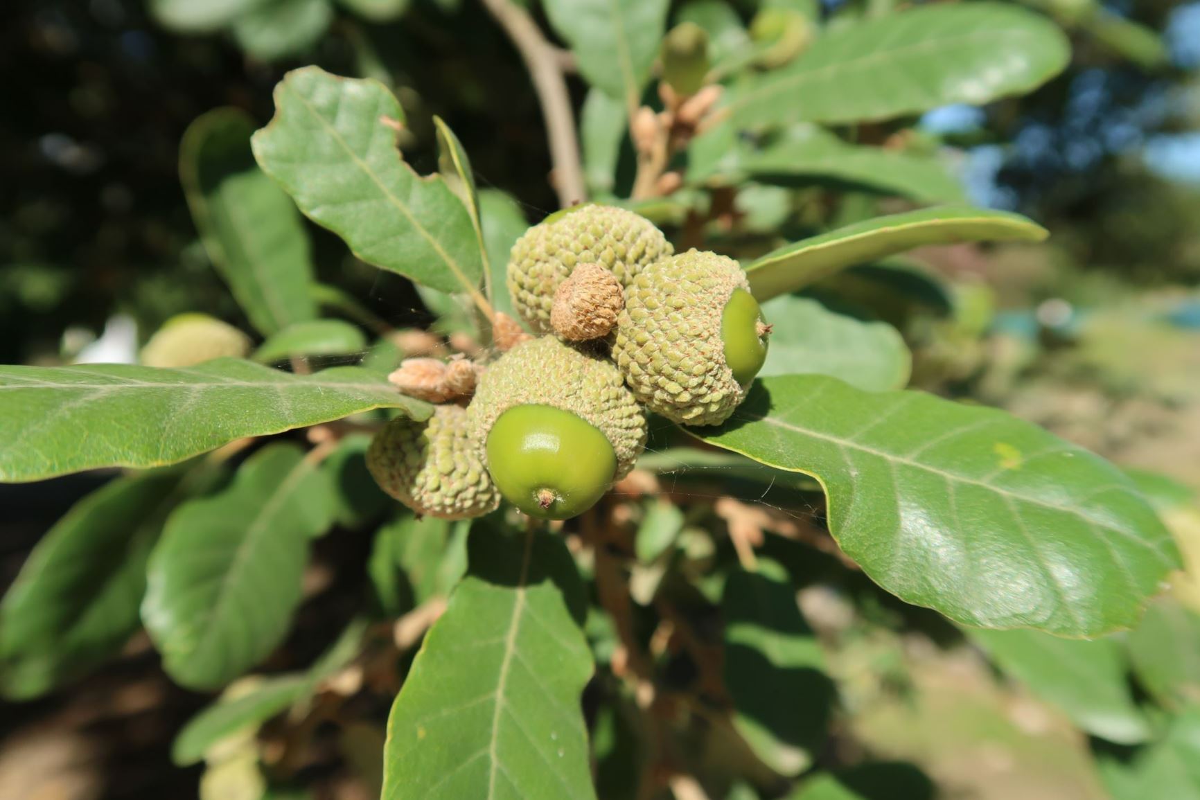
The estimated width of the scaly acorn cup at <556, 427> is 0.02 meters.
The overall length of the cluster of acorn works out to 0.04 meters.
